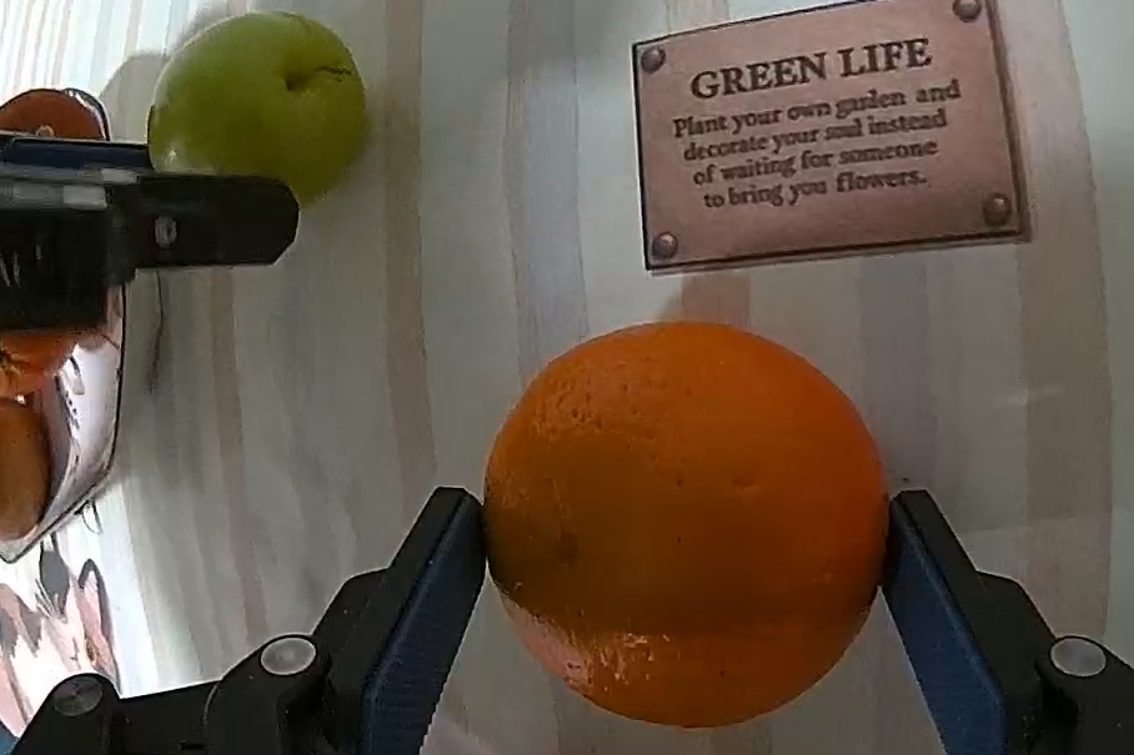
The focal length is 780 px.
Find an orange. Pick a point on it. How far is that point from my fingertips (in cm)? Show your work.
Where the fingertips would meet: pixel (683, 517), depth ≈ 12.9 cm
Orange: pixel (680, 491), depth ≈ 9.6 cm
Forward = object depth − fingertip depth = 9.6 − 12.9 = -3.3 cm
Right of the fingertips ≈ -0.1 cm
Down from the fingertips ≈ -1.3 cm
Distance = √(forward² + right² + down²) = √((-3.3)² + (-0.1)² + (-1.3)²) = 3.5 cm
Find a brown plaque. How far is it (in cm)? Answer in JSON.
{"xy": [846, 124], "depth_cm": 13.9}
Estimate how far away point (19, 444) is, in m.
0.239
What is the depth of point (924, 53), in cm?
13.3
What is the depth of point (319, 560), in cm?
19.3
